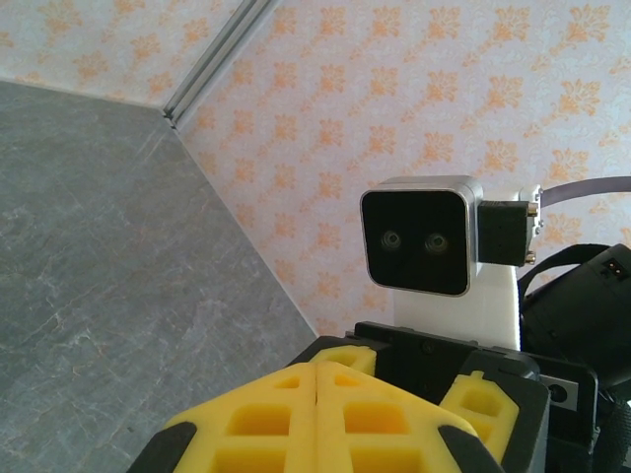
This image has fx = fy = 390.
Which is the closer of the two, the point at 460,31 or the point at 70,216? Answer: Looks like the point at 70,216.
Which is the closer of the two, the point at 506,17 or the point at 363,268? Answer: Looks like the point at 506,17.
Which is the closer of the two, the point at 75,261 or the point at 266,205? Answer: Looks like the point at 75,261.
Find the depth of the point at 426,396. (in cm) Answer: Estimated at 15 centimetres.
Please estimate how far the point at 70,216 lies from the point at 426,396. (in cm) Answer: 47 centimetres
